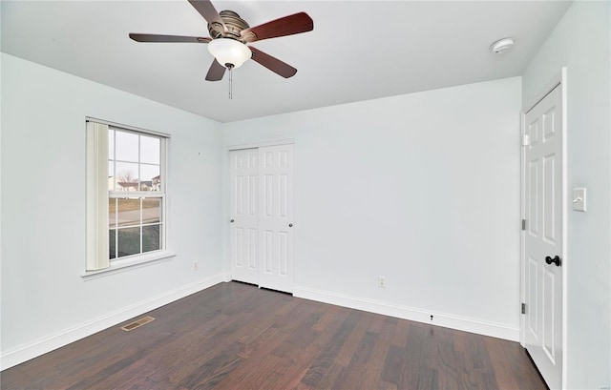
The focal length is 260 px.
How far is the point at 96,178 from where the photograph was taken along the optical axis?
2.64m

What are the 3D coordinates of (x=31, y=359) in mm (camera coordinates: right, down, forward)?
(-2337, 1406, 2195)

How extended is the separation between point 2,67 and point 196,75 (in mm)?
1466

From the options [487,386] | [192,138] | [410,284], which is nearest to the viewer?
[487,386]

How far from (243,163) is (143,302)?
2.29 m

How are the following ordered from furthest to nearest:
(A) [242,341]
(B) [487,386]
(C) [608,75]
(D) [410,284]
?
(D) [410,284] → (A) [242,341] → (B) [487,386] → (C) [608,75]

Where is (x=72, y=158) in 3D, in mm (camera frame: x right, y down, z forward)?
(-2267, -352, 2504)

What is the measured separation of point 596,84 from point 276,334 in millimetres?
2967

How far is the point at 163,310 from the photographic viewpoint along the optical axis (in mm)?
3154

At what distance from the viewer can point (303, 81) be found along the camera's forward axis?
2.62 metres

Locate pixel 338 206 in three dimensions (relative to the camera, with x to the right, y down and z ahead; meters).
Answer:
(0.43, 0.15, 3.33)

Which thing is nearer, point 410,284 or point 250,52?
point 250,52

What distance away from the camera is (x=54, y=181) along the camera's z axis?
239cm

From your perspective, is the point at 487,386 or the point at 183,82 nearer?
the point at 487,386

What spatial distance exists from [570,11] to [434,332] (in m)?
2.75

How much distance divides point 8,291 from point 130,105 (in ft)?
6.74

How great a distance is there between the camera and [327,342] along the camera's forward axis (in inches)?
97.1

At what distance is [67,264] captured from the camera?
247 cm

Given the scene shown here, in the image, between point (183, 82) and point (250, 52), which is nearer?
point (250, 52)

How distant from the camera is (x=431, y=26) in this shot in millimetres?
1748

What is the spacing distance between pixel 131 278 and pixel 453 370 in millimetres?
3371

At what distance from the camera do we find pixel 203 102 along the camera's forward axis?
10.7 ft

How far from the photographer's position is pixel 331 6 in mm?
1568
